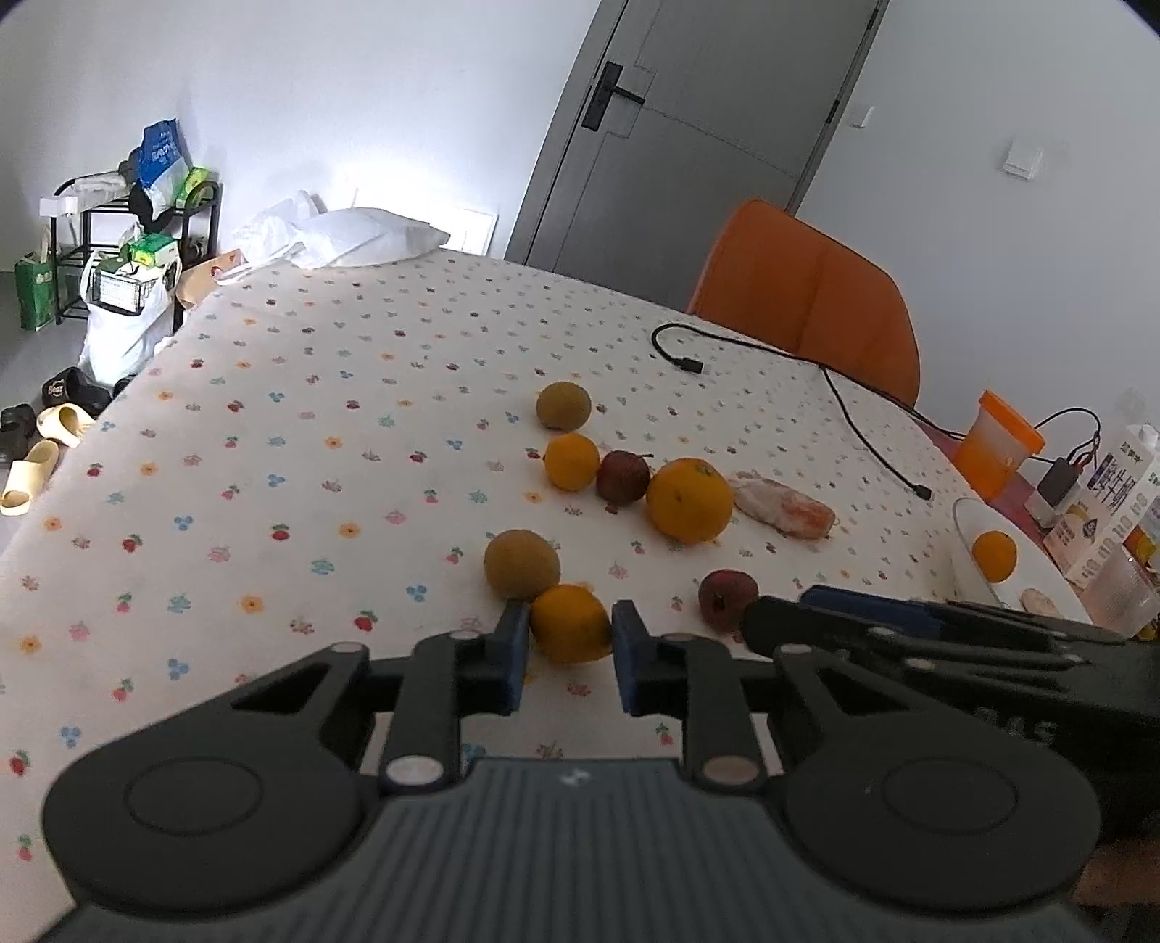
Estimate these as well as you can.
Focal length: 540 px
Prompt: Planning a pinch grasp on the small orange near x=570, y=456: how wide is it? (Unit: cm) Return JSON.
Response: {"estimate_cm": 2.5}

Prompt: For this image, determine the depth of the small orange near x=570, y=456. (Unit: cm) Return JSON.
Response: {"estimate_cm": 23.8}

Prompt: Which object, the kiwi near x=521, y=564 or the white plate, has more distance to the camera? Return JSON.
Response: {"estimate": "white plate"}

